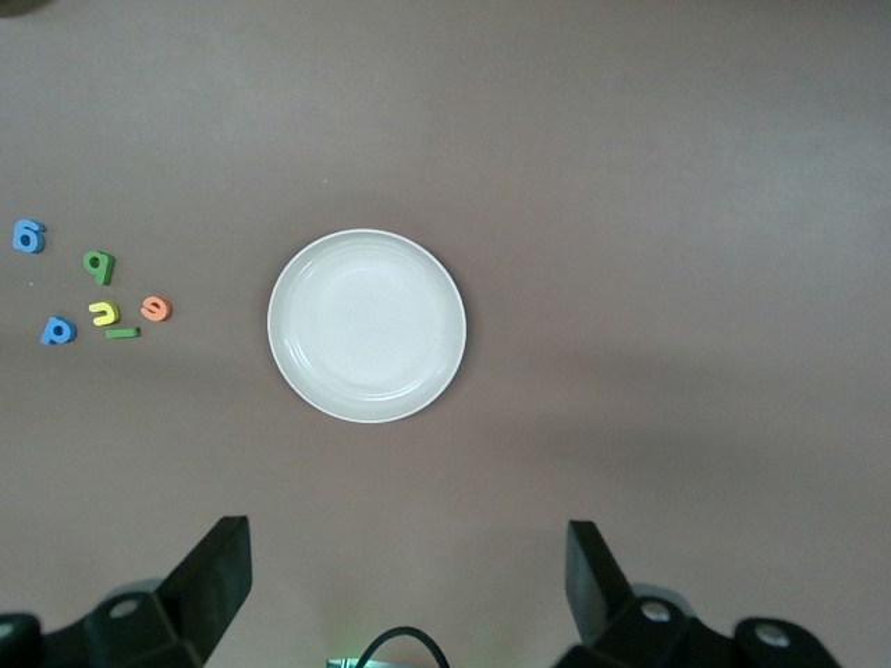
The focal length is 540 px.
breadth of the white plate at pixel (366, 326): 19.9 cm
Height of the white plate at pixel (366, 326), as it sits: 1.8 cm
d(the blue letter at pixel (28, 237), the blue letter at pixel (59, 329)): 9.7 cm
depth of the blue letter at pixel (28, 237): 54.0 cm
